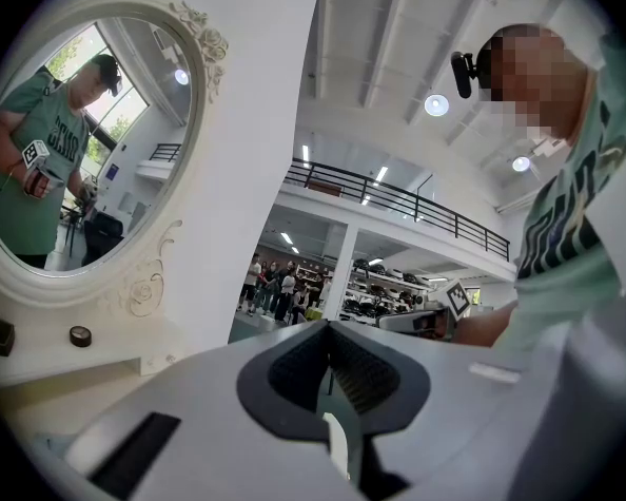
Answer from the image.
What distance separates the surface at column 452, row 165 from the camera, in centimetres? I'd estimate 351.4 centimetres.
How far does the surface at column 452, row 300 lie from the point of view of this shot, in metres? 0.248 metres.
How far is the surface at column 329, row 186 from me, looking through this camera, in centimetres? 338.2 centimetres, roughly.
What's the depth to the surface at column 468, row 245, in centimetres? It's roughly 285.7 centimetres from the lens.
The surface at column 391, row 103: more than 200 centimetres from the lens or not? yes
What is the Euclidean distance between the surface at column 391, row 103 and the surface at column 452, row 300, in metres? ~5.856 metres
